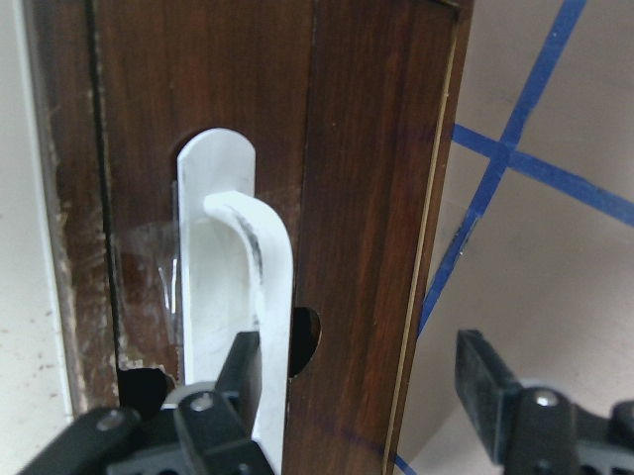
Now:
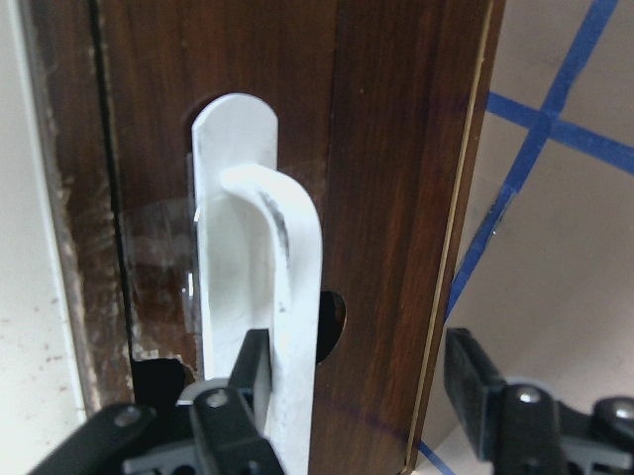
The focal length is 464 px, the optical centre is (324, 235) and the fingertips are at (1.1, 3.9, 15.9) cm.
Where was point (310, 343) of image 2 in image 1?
[282, 354]
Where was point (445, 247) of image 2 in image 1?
[416, 266]
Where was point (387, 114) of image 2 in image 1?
[358, 144]
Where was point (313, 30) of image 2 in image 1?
[288, 72]
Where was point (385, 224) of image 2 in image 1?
[357, 244]
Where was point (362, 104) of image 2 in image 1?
[334, 136]
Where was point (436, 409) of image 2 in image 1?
[410, 423]
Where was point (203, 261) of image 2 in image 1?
[186, 278]
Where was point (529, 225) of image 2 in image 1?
[492, 246]
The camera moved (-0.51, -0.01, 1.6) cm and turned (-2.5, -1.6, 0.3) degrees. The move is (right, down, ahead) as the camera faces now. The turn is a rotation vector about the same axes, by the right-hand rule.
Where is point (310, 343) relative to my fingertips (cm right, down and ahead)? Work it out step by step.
Match in image 1: (282, 354)
Lens distortion: small
With the camera's turn undone = (282, 354) rotated by (2.5, 1.6, -0.3) degrees = (296, 333)
Disparity in x = 296 - 310 = -14 px
Pixels from centre = 296 - 324 = -28 px
Depth = (focal length * move right - pixels from centre * move ahead) / disparity = (464 * (-0.51) - (-28) * 1.6) / (-14) = (-236.64 - (-44.8)) / (-14) = -191.84 / (-14) = 13.7 cm
Right of the camera = (x - centre x) * depth / focal length = (310 - 324) * 13.7 / 464 = -0.4 cm
Down from the camera = (y - centre y) * depth / focal length = (343 - 235) * 13.7 / 464 = 3.2 cm
Offset = (right, down, depth) - fingertips = (-0.4, 3.2, 13.7) - (1.1, 3.9, 15.9) = (-1.5, -0.7, -2.2) cm
Between the fingers? maybe
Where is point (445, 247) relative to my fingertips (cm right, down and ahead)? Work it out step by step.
Match in image 1: (416, 266)
Lens distortion: small
With the camera's turn undone = (416, 266) rotated by (2.5, 1.6, -0.3) degrees = (429, 245)
Disparity in x = 429 - 445 = -16 px
Pixels from centre = 429 - 324 = 105 px
Depth = (focal length * move right - pixels from centre * move ahead) / disparity = (464 * (-0.51) - 105 * 1.6) / (-16) = (-236.64 - 168) / (-16) = -404.64 / (-16) = 25.3 cm
Right of the camera = (x - centre x) * depth / focal length = (445 - 324) * 25.3 / 464 = 6.6 cm
Down from the camera = (y - centre y) * depth / focal length = (247 - 235) * 25.3 / 464 = 0.7 cm
Offset = (right, down, depth) - fingertips = (6.6, 0.7, 25.3) - (1.1, 3.9, 15.9) = (5.5, -3.2, 9.4) cm
Between the fingers? no
